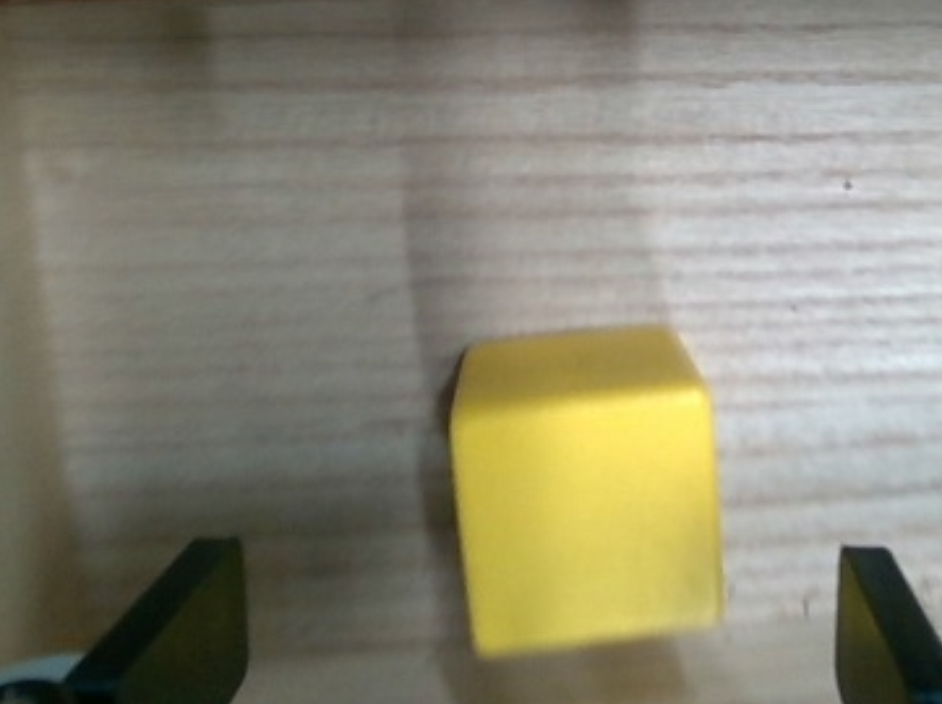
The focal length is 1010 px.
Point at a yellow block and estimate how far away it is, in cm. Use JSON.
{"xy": [577, 431], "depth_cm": 18.7}
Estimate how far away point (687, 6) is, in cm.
22.7
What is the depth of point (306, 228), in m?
0.23
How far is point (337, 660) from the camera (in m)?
0.24
